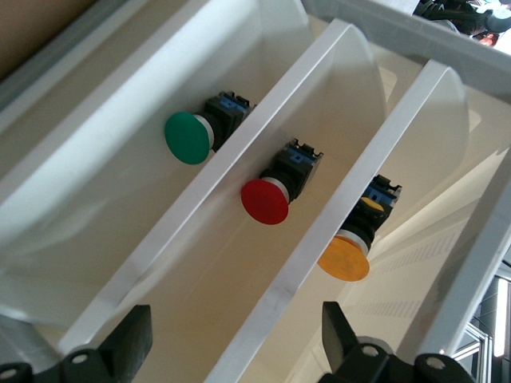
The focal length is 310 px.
Query: If the photo were cut vertically halfway between the green button at pixel [189, 137] and the orange-yellow button at pixel [345, 255], would the green button at pixel [189, 137] be on the left or right piece?
A. right
B. left
Result: B
Query: Would the uppermost drawer at pixel [407, 271] get closer to the centre if the camera's view shifted right?
A. yes
B. no
Result: A
